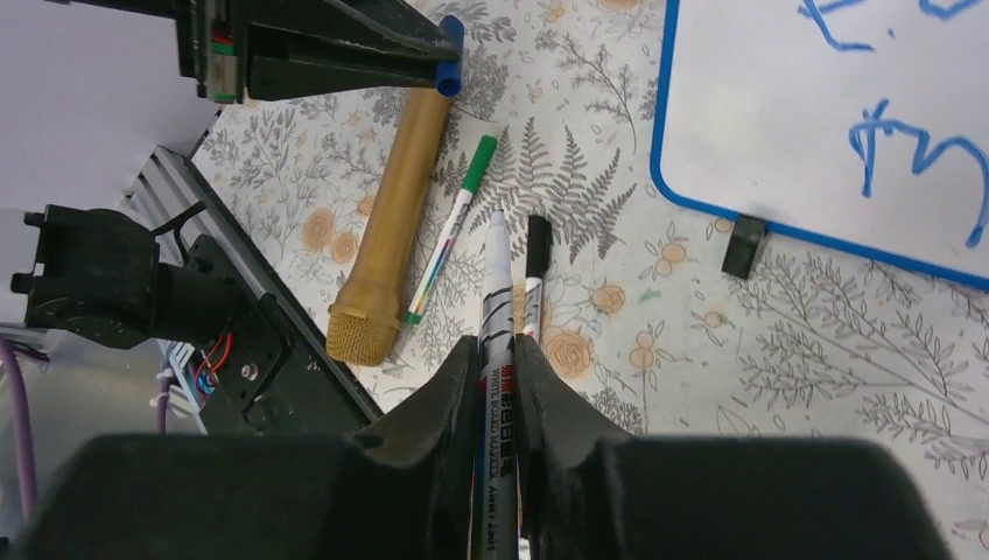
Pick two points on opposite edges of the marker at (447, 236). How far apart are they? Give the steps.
True size ≈ 14.2 cm
Endpoints: (410, 323), (491, 136)
Apparent size = √((491 - 410)² + (323 - 136)²) = 204 px
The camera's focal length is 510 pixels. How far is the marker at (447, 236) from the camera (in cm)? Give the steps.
Depth = focal length × true size / apparent size = 510 × 14.2 / 204 = 35.5 cm
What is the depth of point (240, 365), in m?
0.423
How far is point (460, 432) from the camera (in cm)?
8.5
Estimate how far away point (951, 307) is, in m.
0.215
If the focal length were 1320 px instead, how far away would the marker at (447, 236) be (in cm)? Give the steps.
Depth = focal length × true size / apparent size = 1320 × 14.2 / 204 = 91.9 cm
